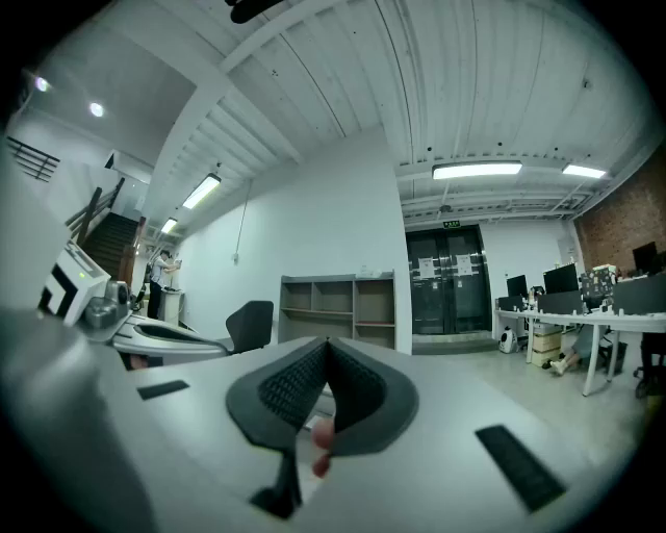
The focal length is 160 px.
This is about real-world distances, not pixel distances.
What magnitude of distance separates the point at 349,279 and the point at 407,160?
1.894m

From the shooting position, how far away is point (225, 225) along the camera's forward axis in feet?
7.373

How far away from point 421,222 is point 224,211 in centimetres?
392.3

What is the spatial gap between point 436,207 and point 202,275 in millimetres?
4475

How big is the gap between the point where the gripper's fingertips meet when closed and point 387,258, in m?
1.025

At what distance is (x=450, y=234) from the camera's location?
310.5 cm

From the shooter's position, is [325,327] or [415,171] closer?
[325,327]

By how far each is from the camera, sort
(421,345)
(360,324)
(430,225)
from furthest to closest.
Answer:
(430,225), (421,345), (360,324)

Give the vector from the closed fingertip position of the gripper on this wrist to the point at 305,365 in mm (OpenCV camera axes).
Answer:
(-8, 3, -30)

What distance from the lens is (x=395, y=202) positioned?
110.8cm

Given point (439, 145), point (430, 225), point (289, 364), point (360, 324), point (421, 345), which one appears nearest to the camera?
point (289, 364)

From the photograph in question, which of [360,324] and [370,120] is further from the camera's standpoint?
[370,120]

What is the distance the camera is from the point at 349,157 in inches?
55.28

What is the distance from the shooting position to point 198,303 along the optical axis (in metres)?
2.248

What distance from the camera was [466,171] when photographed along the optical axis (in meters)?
1.276

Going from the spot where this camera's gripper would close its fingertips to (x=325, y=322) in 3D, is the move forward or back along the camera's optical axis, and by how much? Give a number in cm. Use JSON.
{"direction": "forward", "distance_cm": 105.1}

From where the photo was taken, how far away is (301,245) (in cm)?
141.7

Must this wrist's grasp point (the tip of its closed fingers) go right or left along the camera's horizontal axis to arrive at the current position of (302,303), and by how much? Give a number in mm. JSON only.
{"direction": "left", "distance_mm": 250}

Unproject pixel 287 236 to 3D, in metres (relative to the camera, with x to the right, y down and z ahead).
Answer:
(-0.452, -0.258, 1.518)

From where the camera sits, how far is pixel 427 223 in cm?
309.4

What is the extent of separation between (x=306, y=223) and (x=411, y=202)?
207.9 centimetres

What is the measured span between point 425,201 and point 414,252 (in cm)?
135.7

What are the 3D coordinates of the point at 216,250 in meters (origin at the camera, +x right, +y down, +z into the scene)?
(-1.886, -0.202, 2.213)

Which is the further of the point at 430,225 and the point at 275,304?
the point at 430,225

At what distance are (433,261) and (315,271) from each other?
3.061m

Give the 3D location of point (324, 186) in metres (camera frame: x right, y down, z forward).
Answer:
(-0.089, -0.744, 1.452)

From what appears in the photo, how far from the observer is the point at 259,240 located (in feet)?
5.642
